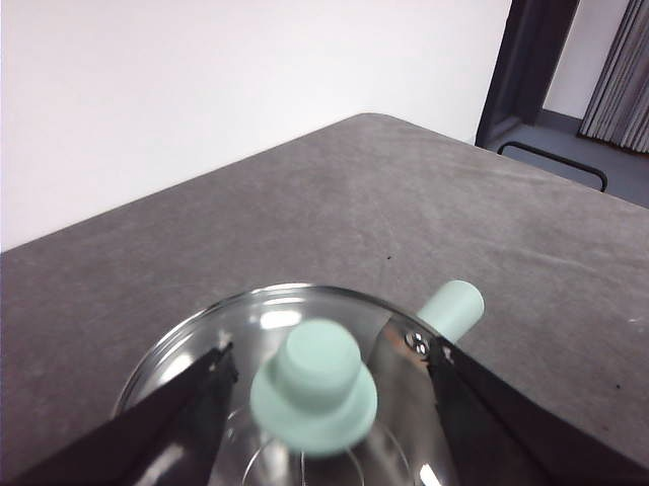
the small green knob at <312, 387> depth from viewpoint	6.4 inches.
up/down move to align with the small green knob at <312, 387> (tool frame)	1.3 inches down.
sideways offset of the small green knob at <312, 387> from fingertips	0.3 inches to the left.
